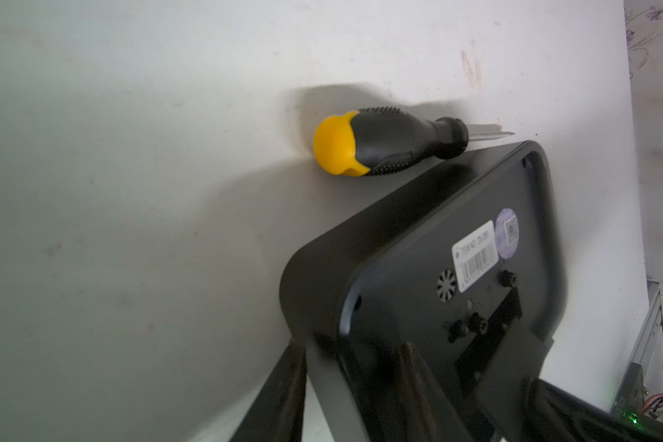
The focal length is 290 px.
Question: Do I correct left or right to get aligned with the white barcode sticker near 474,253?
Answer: Right.

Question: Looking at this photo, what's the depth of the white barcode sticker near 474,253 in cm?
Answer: 12.7 cm.

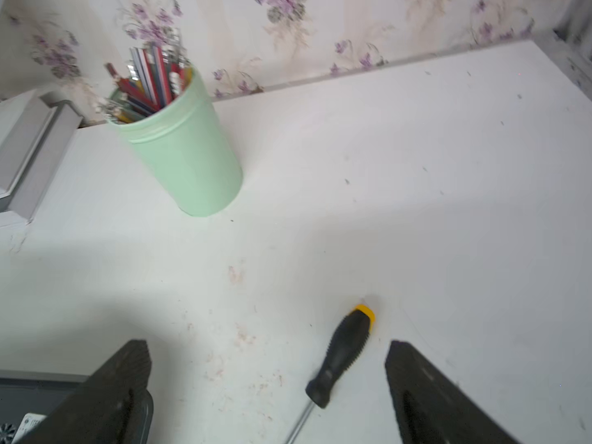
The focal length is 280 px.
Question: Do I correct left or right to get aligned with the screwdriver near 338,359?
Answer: Right.

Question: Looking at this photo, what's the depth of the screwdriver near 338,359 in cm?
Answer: 23.6 cm.

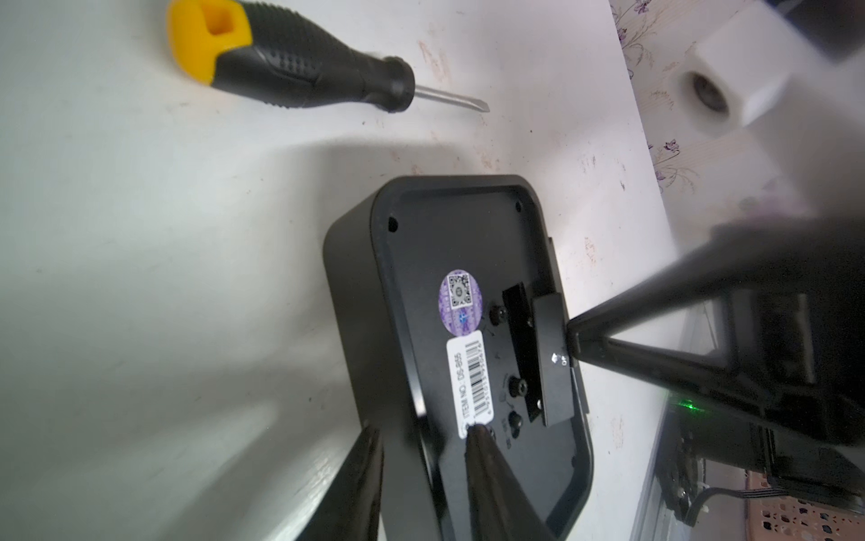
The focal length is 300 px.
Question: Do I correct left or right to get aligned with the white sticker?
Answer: Right.

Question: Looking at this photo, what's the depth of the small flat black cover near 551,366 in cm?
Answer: 13.4 cm.

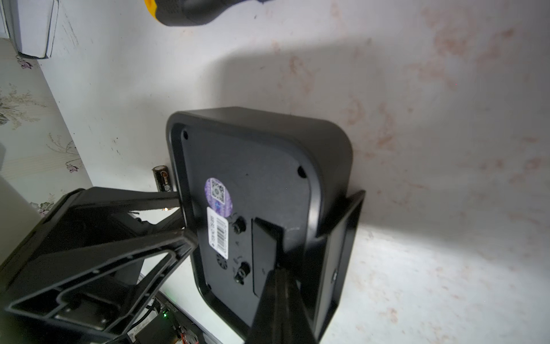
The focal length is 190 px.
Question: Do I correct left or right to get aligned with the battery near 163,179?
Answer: Left.

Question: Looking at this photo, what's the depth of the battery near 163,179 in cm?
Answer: 20.6 cm.

